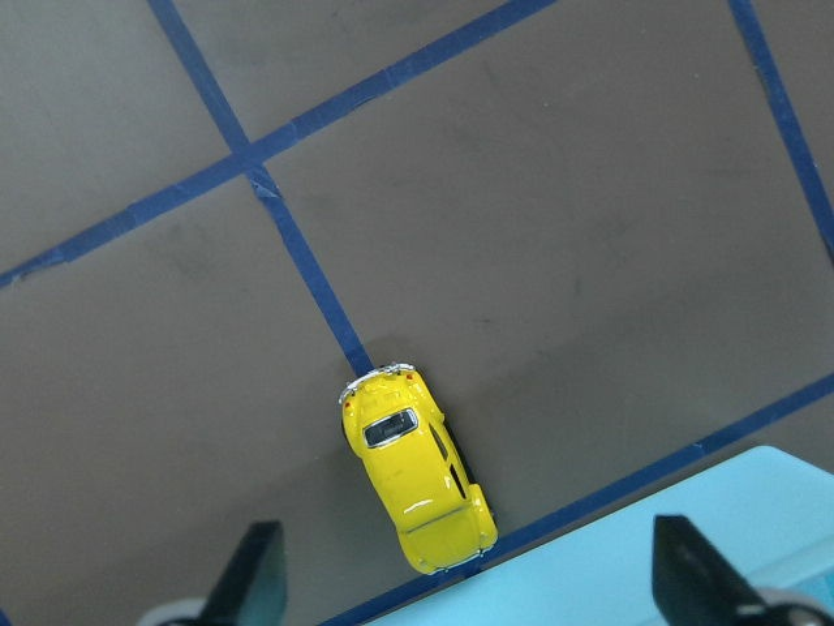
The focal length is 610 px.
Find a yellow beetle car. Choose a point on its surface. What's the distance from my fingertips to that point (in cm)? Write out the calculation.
Where the fingertips would meet: pixel (464, 531), depth ≈ 16.0 cm
Yellow beetle car: pixel (392, 417), depth ≈ 28.1 cm
Forward = object depth − fingertip depth = 28.1 − 16.0 = 12.1 cm
Right of the fingertips ≈ -2.4 cm
Down from the fingertips ≈ -0.9 cm
Total distance = √(forward² + right² + down²) = √(12.1² + (-2.4)² + (-0.9)²) = 12.4 cm
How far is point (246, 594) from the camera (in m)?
0.114
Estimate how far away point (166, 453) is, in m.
0.312
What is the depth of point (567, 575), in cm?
28.8
